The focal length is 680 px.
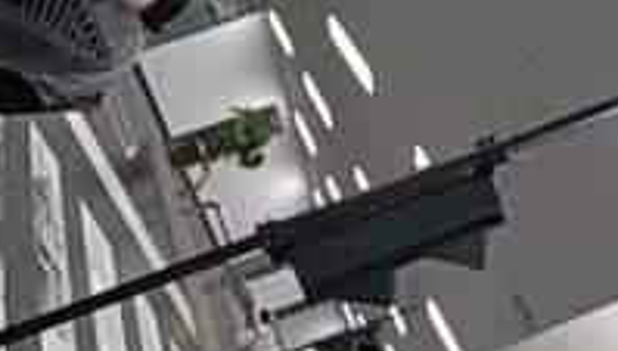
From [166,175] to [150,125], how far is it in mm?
596

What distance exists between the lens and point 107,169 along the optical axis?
624.0 centimetres

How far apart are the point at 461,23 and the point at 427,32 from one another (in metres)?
0.561

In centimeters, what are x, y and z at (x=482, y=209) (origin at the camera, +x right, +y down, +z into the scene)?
(56.3, 11.2, 215.4)

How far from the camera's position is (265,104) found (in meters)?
7.698

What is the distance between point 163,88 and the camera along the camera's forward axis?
25.234 ft

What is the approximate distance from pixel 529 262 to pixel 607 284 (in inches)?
36.32

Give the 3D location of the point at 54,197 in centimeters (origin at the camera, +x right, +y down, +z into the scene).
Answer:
(-156.9, 14.0, 424.8)

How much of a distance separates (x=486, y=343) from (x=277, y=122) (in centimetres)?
347.4

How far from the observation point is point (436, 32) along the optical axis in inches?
184.07

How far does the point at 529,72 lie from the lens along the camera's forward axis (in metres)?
3.605

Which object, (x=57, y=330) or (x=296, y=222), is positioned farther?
(x=57, y=330)

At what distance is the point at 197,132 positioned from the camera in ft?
25.472

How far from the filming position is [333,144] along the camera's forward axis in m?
7.501

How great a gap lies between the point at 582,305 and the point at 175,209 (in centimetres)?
516.5

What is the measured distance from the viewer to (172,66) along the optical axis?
7612mm

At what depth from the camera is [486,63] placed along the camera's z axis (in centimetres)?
411.5

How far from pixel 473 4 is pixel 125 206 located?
385.2 centimetres

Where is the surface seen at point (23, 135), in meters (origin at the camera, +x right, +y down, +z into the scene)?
(-1.697, -0.235, 4.123)
